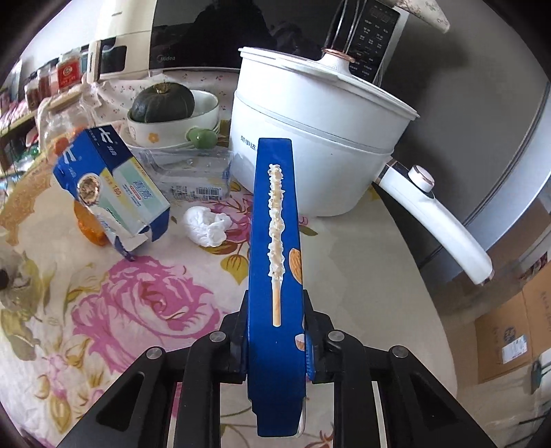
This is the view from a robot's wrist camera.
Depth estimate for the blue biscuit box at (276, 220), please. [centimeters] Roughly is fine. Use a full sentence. The camera sees the blue biscuit box at (276, 220) at a depth of 11 cm.
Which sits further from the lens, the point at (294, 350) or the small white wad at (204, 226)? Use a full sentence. Comparing how far the small white wad at (204, 226) and the point at (294, 350) are from the camera, the farther is the small white wad at (204, 226).
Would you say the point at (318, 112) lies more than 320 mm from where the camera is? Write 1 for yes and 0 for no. 0
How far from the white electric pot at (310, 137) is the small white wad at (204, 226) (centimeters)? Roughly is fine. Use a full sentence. Between the small white wad at (204, 226) and the white electric pot at (310, 137), the distance is 13 cm.
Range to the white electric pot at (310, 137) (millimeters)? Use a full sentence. Relative to the camera, the white electric pot at (310, 137) sits at a depth of 175 mm.
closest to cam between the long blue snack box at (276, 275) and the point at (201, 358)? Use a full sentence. Between the long blue snack box at (276, 275) and the point at (201, 358), the one more in the foreground is the point at (201, 358).
